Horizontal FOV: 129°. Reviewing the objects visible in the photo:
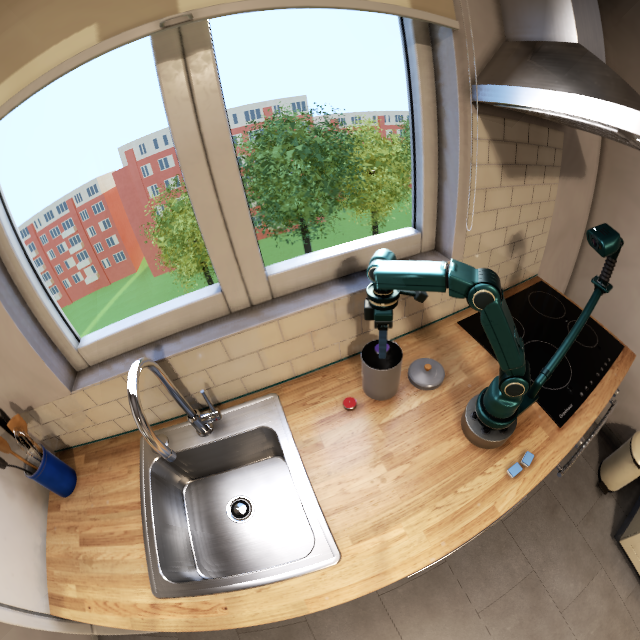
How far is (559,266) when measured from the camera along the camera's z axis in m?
1.14

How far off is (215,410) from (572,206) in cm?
169.3

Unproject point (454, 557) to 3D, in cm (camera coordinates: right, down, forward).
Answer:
(66.2, 116.9, 94.2)

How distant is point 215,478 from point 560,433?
40.97 inches

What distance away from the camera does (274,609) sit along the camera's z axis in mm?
360

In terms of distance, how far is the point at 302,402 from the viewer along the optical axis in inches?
30.57

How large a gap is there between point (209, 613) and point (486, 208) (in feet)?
4.23

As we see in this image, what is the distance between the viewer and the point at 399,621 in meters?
0.74

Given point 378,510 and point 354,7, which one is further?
point 378,510

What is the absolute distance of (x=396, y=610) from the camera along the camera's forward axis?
2.594 feet

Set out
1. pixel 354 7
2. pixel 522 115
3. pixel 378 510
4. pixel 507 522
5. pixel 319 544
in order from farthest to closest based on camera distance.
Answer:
pixel 507 522 → pixel 522 115 → pixel 378 510 → pixel 319 544 → pixel 354 7

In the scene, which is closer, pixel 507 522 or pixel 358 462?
pixel 358 462

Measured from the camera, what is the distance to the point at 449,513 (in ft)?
1.57

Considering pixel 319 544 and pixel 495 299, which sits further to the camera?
pixel 319 544

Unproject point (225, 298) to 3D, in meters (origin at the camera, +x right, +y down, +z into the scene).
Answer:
(-0.244, -0.055, 0.705)

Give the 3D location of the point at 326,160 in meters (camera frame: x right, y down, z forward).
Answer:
(0.403, -9.886, 15.739)

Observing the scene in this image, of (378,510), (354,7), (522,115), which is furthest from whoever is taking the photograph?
(522,115)

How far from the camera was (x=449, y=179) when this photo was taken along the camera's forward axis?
0.67 metres

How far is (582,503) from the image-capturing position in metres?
0.89

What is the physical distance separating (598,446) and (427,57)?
225.9 cm

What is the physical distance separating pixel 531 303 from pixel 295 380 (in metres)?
0.97

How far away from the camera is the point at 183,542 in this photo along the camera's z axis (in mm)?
573

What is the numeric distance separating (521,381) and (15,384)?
129.0 cm
